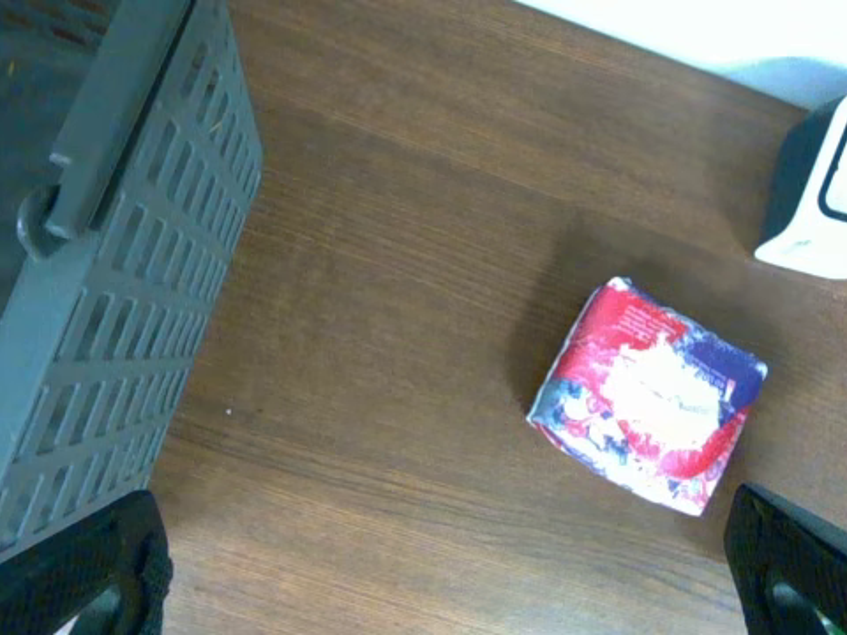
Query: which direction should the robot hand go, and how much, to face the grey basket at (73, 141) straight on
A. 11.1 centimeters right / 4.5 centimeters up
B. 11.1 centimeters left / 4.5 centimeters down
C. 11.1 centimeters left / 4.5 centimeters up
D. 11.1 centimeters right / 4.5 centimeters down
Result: C.
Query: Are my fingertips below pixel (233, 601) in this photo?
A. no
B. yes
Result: A.
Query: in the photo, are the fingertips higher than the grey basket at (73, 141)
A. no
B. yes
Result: A.
